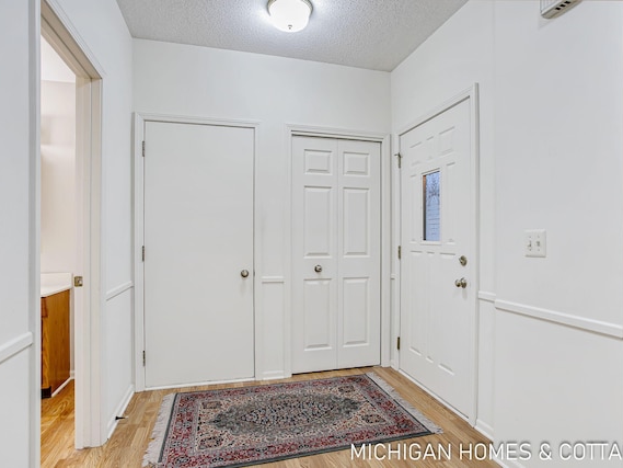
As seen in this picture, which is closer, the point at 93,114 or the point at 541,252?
the point at 541,252

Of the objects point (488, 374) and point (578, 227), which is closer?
point (578, 227)

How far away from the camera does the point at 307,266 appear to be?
10.0ft

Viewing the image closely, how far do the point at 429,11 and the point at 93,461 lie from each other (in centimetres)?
329

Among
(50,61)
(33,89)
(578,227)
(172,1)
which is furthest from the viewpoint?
(50,61)

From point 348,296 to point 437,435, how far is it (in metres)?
1.30

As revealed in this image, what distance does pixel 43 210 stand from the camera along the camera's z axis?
3106 mm

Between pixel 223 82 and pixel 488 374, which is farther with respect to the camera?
pixel 223 82

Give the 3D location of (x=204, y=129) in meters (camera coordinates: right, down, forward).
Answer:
(-0.84, -0.81, 2.84)

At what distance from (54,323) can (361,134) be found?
9.21 feet

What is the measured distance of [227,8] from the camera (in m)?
2.35

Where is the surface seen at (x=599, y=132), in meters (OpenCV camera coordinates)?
(1.08, -0.38, 1.33)

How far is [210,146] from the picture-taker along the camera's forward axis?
2.85 m

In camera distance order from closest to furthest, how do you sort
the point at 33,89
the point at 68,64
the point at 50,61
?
the point at 33,89, the point at 68,64, the point at 50,61

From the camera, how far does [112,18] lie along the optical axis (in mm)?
2206

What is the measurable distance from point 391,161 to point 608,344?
7.20 ft

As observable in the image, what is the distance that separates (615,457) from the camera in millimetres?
1270

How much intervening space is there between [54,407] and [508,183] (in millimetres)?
3154

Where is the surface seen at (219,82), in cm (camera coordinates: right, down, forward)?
(-73, -120, 288)

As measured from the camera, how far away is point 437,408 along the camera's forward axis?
7.93ft

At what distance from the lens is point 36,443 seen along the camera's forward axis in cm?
121

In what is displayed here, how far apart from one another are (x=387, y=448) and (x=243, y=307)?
147 cm

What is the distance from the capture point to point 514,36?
5.71 ft
